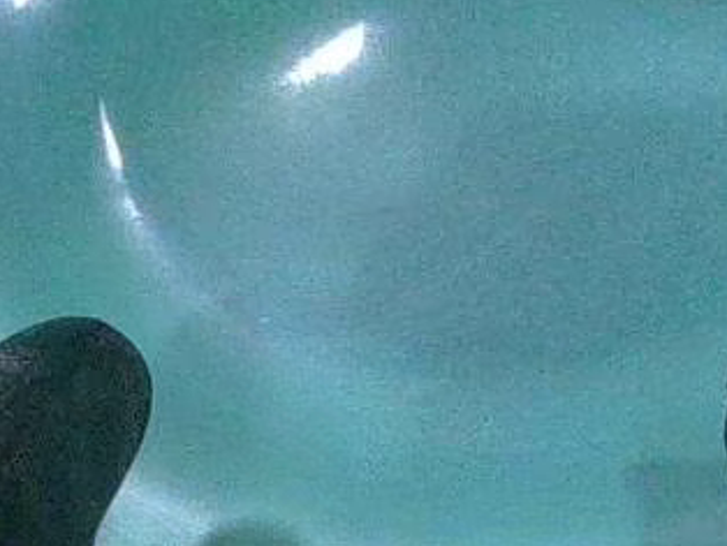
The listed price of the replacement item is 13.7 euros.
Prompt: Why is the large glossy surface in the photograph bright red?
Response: The large glossy surface is not red; it is teal.

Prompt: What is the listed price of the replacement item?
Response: The listed price of the replacement item is 13.7 euros.

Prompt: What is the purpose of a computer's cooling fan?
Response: A cooling fan moves air through the computer to carry heat away from its components.

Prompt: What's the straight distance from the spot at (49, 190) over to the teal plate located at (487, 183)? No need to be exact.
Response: 8 cm.

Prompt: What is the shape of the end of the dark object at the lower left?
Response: The end of the dark object is rounded.

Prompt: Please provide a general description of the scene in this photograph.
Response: The photograph is a grainy close-up of a smooth, glossy surface with a curved contour and several bright reflections. A dark object extends into the view at the lower left, and small portions of other dark shapes appear near the edges.

